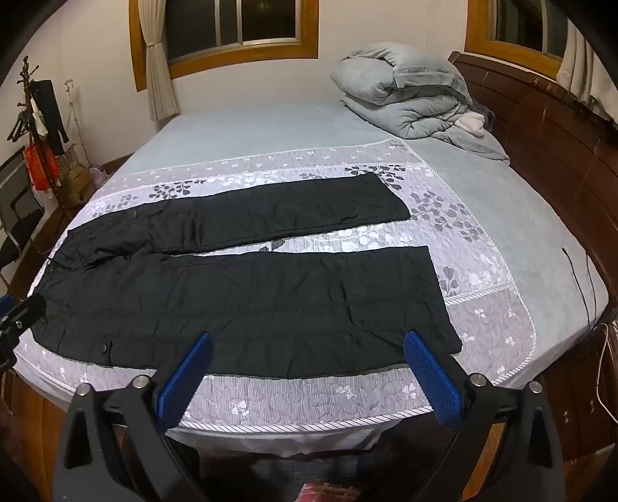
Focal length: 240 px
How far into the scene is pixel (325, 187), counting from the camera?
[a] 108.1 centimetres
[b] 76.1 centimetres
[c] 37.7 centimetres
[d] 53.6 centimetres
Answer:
d
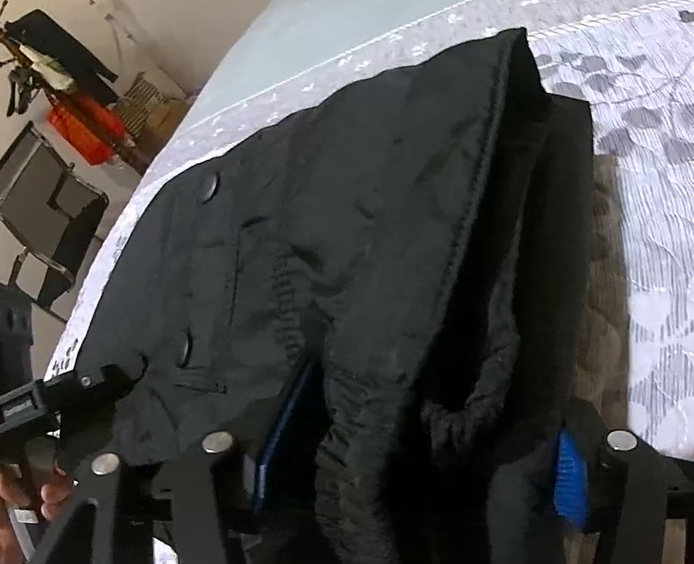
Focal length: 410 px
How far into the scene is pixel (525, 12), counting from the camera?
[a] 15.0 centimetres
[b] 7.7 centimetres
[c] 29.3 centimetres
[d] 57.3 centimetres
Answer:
c
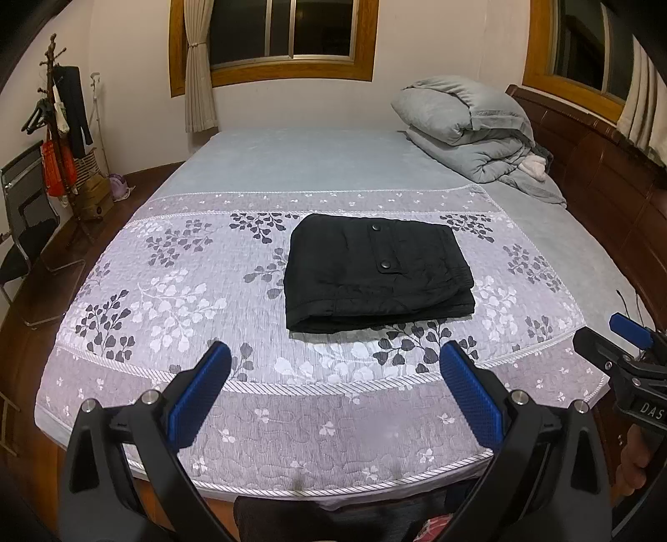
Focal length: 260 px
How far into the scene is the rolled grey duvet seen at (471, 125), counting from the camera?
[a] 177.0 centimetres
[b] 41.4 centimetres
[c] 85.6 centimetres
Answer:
c
